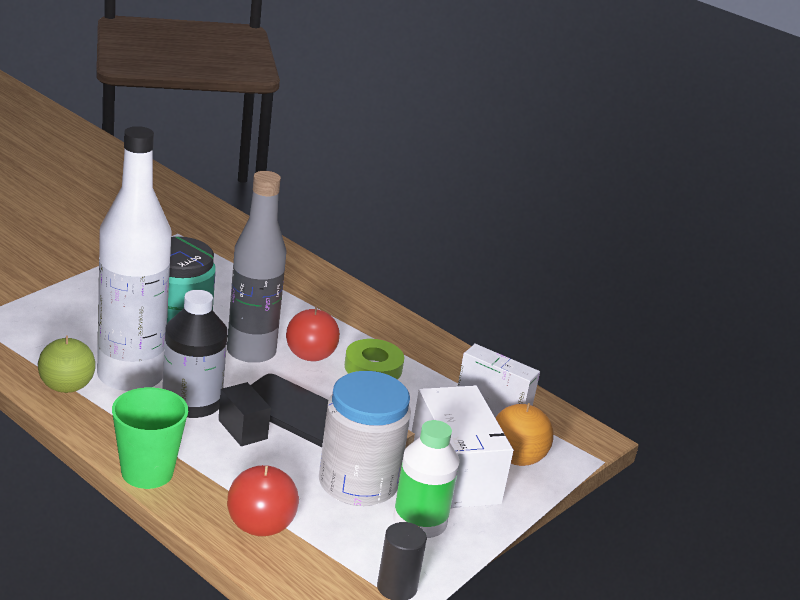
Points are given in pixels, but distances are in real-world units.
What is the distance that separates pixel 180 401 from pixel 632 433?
1.758 meters

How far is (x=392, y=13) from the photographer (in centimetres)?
519.9

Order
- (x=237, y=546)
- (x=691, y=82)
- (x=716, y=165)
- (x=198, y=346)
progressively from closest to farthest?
(x=237, y=546) < (x=198, y=346) < (x=716, y=165) < (x=691, y=82)

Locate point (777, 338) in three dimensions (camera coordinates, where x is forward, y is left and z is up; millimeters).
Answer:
(3375, -973, -99)

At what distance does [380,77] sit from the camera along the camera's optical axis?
15.039 ft

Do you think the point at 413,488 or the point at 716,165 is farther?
the point at 716,165

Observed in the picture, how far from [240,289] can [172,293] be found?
0.079 metres

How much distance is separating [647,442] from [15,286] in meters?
1.663

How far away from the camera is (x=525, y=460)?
1.427 meters

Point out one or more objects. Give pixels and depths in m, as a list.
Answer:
- cylinder (401, 561): 1.219 m

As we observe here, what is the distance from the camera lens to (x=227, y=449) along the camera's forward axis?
4.625 ft

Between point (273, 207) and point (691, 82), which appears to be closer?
point (273, 207)

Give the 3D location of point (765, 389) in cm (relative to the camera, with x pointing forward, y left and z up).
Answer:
(315.4, -88.0, -21.6)

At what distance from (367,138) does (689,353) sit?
135.4 centimetres

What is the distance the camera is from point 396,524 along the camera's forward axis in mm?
1239

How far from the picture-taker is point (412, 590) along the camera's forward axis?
4.082 feet

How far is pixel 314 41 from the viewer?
480.6 cm

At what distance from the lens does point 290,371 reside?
1.553 meters
